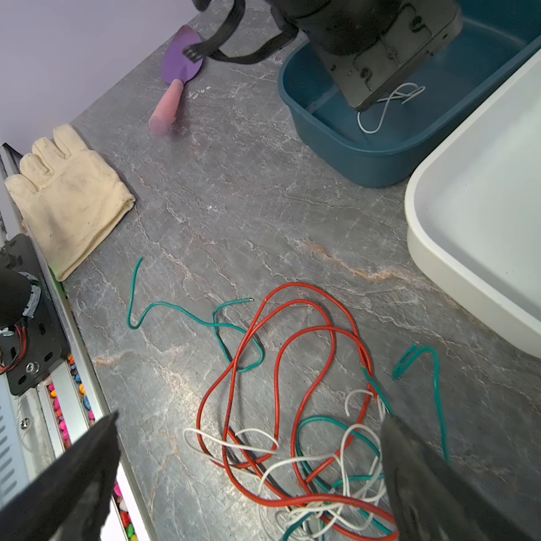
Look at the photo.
If a tracker's offset is estimated x minus true x (rightward positive), and it put the estimate on the pink handle when the truth was the cream glove, is the offset positive or negative? positive
If someone looked at this image through the back of the sheet, on which side of the pink handle would they see the cream glove, left or right? right
If a waterline drawn on the image rose steadily from its bottom edge, which of the pink handle or the cream glove would it reach first? the cream glove
Rotating the picture 90 degrees counterclockwise, which would sit farther left, the pink handle or the cream glove? the pink handle
